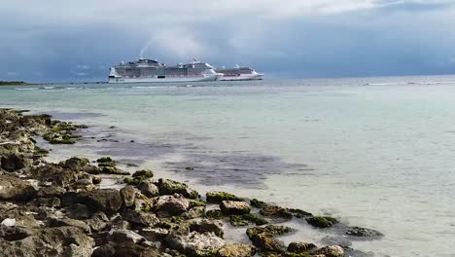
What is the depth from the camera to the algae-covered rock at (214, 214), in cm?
964.8
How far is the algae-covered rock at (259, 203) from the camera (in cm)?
1042.2
